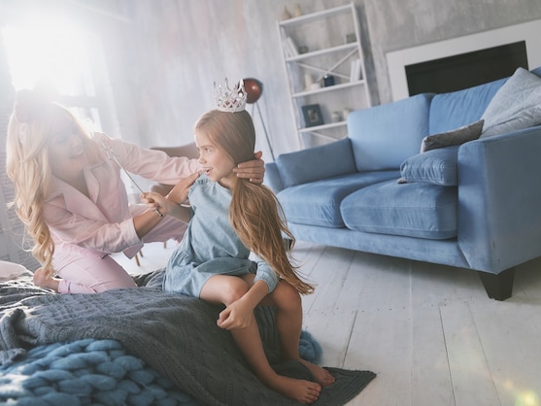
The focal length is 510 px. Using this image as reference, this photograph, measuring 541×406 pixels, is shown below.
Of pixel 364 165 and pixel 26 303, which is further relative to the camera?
pixel 364 165

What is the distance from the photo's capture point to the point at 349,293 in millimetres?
2266

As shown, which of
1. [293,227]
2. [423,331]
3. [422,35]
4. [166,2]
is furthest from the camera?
[166,2]

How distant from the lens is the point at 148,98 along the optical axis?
5.72m

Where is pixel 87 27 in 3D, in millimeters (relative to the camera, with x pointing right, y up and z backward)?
(-1843, 1769, -5058)

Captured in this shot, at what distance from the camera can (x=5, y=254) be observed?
11.8 feet

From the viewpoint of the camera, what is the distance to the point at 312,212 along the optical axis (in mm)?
2824

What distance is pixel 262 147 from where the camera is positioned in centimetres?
540

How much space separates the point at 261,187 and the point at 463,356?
772 mm

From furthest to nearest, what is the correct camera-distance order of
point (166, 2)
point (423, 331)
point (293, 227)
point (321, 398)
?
point (166, 2)
point (293, 227)
point (423, 331)
point (321, 398)

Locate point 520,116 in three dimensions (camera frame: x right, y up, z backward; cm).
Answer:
(104, 36, -212)

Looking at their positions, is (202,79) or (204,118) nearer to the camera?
(204,118)

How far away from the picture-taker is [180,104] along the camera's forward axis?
18.5 feet

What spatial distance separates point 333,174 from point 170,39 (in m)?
3.12

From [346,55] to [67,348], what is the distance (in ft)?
14.0

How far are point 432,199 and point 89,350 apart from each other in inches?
56.5

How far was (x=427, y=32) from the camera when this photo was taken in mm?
4532

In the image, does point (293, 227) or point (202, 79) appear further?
point (202, 79)

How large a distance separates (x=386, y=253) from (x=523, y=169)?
740 mm

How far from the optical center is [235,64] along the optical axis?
211 inches

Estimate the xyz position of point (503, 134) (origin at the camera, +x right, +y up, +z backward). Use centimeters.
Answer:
(87, 25, -190)

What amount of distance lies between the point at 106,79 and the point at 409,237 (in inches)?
167

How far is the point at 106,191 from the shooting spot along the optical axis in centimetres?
193
